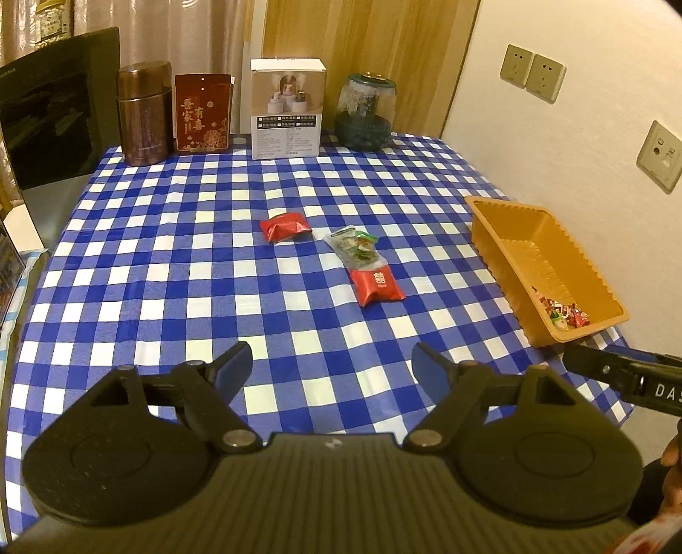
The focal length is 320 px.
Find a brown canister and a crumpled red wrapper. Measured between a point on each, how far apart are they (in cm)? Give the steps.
Brown canister: at (142, 113), depth ≈ 44.9 cm
Crumpled red wrapper: at (284, 227), depth ≈ 41.7 cm
Difference in the image plane ≈ 35.7 cm
Depth difference = 44.9 - 41.7 = 3.2 cm
Straight-line distance = √(difference in the image plane² + depth difference²) = √(35.7² + 3.2²) = 35.8 cm
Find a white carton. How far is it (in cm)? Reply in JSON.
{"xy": [286, 109], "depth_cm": 52.2}
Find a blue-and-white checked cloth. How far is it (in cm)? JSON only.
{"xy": [178, 273], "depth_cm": 35.5}
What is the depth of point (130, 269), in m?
0.34
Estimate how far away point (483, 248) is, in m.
0.44
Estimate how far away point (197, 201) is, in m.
0.46
